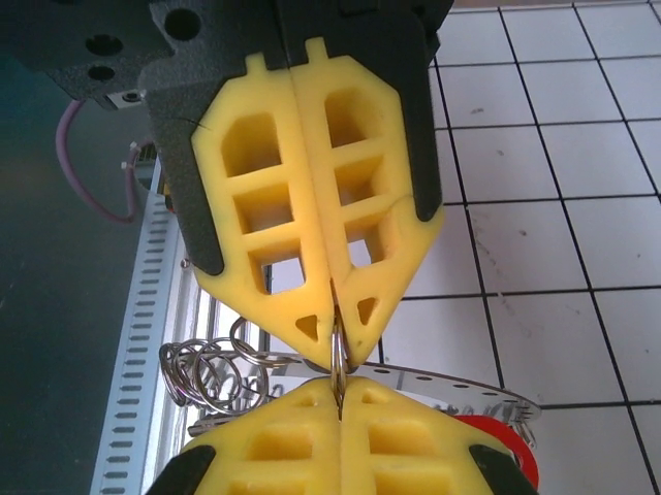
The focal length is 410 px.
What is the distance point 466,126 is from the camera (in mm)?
462

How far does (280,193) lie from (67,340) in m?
0.380

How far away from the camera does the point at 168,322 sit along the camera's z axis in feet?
1.227

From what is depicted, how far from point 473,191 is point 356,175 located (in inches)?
14.66

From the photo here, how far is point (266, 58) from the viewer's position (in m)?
0.072

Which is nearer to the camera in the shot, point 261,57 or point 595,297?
point 261,57

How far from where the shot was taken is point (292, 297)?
0.080m

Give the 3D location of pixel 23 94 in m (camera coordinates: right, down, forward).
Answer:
(-0.380, -0.195, 0.500)

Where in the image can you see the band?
[454,377]

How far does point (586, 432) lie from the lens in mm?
325

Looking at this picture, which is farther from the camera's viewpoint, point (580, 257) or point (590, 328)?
point (580, 257)

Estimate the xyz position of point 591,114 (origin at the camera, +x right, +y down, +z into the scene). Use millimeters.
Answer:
(301, -158, 465)

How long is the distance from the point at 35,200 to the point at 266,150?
0.461 meters

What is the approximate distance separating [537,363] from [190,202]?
14.12 inches

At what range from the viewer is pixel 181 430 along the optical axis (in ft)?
1.095

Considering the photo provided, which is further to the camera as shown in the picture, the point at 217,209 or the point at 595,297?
the point at 595,297

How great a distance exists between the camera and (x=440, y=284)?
0.382 metres

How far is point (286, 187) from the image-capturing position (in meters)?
0.078
